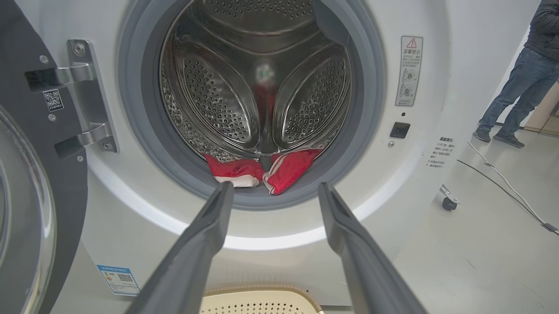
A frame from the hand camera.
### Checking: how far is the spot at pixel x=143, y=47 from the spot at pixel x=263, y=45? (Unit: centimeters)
33.6 cm

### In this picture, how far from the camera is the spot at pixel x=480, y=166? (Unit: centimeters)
139.0 cm

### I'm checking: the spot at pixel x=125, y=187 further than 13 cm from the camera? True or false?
true

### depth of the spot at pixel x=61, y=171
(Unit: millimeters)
210 mm

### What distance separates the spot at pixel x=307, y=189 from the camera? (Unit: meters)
0.319 m

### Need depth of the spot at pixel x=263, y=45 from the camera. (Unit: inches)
19.6 in

